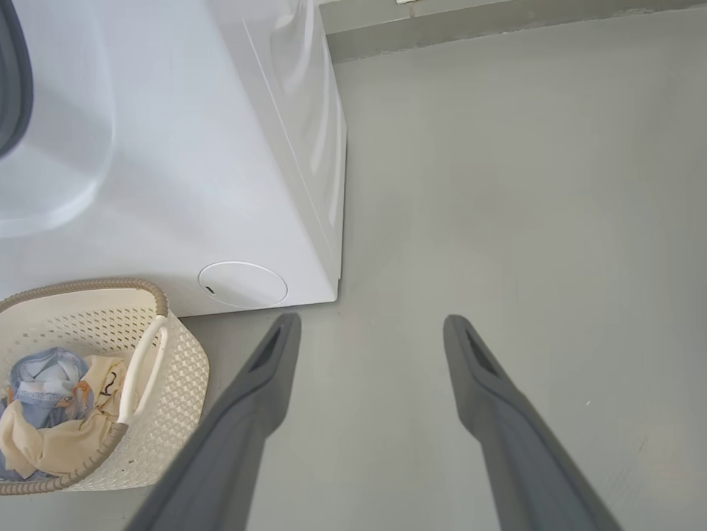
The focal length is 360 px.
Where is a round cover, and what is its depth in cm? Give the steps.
Position in the image: (243, 283)
Opposite edges: (200, 273), (285, 296)
Span in the image = sqrt((285 - 200)**2 + (296 - 273)**2) = 88 px
Real span ~ 10.3 cm
Distance = focal length * real span / span in the image = 360 * 10.3 / 88 = 42.1 cm
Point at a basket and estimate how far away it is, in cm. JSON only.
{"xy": [74, 289], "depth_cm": 41.9}
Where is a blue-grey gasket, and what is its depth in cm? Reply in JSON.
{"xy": [1, 88], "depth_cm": 25.3}
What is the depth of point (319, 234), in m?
0.404
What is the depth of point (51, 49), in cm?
23.6
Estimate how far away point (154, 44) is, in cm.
22.0
